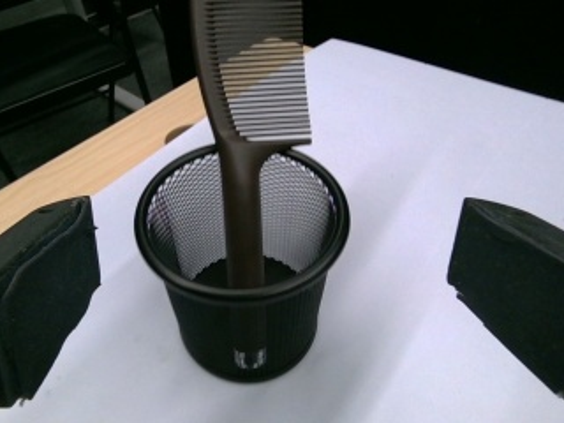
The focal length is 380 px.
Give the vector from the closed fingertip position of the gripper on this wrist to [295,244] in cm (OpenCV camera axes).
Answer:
(0.8, 1.7, 11.8)

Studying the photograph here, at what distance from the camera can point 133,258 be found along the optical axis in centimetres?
25.9

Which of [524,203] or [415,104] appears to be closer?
[524,203]

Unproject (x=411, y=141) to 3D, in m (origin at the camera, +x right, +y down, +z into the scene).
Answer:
(0.117, -0.064, 0.361)

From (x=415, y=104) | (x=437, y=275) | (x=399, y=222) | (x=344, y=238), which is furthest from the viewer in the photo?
(x=415, y=104)

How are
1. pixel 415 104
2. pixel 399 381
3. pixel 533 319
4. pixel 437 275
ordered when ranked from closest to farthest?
pixel 533 319
pixel 399 381
pixel 437 275
pixel 415 104

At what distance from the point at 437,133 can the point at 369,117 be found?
6.5cm

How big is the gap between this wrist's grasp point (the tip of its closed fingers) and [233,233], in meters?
0.047

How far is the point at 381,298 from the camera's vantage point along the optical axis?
24.8cm

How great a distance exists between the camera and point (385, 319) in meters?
0.238

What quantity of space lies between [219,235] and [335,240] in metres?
0.103

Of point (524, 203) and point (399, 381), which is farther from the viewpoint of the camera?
point (524, 203)

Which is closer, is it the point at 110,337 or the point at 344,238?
the point at 344,238

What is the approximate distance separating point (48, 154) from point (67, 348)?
134.4 cm

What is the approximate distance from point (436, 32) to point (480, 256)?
1.049 metres

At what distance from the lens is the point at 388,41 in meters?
1.063

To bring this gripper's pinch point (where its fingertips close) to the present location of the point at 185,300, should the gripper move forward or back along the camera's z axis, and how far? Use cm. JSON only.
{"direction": "forward", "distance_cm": 4.3}

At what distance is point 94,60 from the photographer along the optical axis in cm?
91.7

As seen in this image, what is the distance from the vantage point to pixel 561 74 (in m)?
0.851

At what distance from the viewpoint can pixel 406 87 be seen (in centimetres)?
42.8

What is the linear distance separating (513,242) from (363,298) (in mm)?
173

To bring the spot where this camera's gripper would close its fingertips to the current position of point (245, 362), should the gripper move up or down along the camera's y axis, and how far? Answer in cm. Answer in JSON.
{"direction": "down", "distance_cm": 7.4}

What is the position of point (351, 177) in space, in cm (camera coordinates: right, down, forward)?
(5.7, -2.9, 32.5)

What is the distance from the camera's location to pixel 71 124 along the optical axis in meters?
1.433

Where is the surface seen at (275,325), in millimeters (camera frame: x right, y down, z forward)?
(-3, 49, 166)

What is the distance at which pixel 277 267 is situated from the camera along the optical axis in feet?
0.824

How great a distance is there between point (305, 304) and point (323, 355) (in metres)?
0.070
